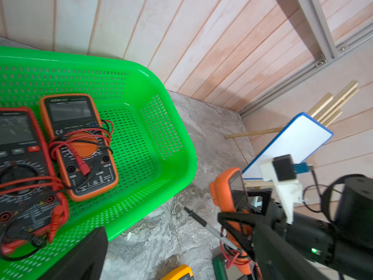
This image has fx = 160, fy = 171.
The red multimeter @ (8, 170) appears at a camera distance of 178 millimeters.
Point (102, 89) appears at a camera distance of 320 millimeters.
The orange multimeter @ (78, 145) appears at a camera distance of 243 millimeters.
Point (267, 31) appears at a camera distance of 460 millimeters.
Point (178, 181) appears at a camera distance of 292 millimeters.
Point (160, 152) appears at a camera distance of 381 millimeters.
